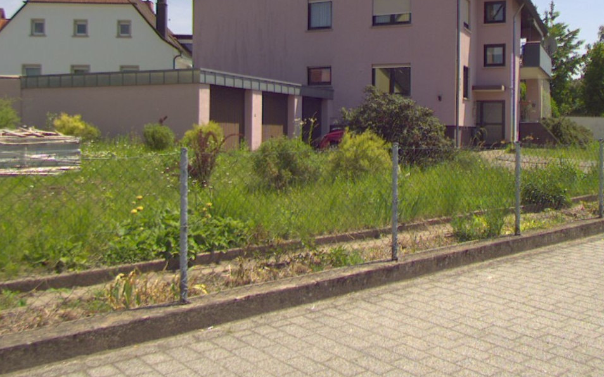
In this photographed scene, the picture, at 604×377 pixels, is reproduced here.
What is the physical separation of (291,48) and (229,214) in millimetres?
21314

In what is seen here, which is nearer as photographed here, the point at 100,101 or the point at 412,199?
the point at 412,199

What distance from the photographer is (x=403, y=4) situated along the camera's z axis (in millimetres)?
25021

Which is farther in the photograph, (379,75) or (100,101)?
(379,75)

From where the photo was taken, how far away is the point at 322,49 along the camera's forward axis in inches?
1051

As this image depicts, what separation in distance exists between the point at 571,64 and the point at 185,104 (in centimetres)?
4681

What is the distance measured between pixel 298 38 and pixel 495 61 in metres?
8.94

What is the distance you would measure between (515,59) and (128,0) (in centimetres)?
2847

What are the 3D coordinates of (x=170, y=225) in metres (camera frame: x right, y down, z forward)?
(-1.30, 0.35, 6.31)

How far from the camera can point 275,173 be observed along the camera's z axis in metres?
9.18

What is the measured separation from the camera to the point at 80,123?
1844cm

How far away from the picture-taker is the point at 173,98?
60.6ft

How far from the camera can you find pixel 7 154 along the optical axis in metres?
9.86

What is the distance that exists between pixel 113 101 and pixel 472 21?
15.7 metres

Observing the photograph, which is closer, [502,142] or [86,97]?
[86,97]

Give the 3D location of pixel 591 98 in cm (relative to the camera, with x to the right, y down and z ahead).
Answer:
(2274, -679, 4851)

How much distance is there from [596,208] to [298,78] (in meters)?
18.9

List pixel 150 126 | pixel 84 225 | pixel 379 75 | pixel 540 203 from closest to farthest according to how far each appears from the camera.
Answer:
pixel 84 225 → pixel 540 203 → pixel 150 126 → pixel 379 75

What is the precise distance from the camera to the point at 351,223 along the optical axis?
24.6 ft

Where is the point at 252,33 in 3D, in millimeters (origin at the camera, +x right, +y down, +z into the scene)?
(-2236, -6748, 28154)

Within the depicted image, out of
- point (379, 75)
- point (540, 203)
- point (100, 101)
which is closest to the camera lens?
point (540, 203)

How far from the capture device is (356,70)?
85.6 ft

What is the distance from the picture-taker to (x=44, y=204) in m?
6.98
